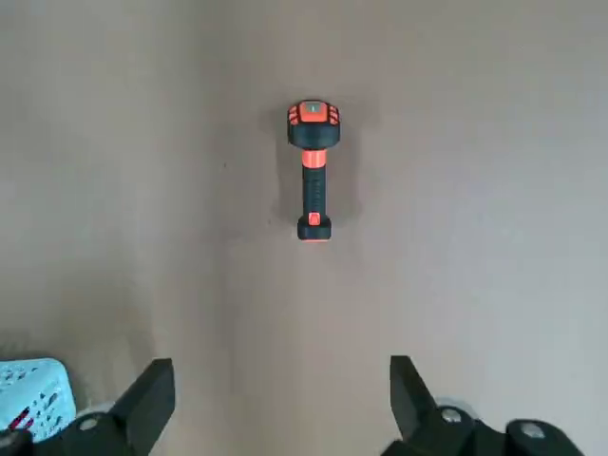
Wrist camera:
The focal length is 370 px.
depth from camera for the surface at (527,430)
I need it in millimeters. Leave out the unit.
91
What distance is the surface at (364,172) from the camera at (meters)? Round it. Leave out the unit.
0.55
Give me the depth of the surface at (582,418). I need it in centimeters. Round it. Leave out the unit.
64
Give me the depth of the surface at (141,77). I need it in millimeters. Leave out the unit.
525
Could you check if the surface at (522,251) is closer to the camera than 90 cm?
yes
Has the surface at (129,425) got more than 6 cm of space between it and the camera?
yes
